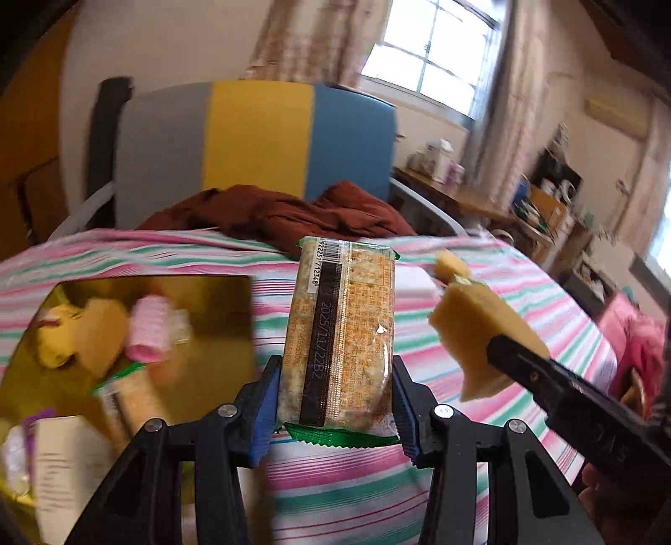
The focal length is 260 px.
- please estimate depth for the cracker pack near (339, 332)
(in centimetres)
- Approximately 11.1 centimetres
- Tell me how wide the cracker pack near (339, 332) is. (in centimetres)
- Approximately 4.8 centimetres
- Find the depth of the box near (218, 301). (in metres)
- Approximately 0.248 metres
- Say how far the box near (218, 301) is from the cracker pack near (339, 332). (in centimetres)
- Approximately 18.3 centimetres
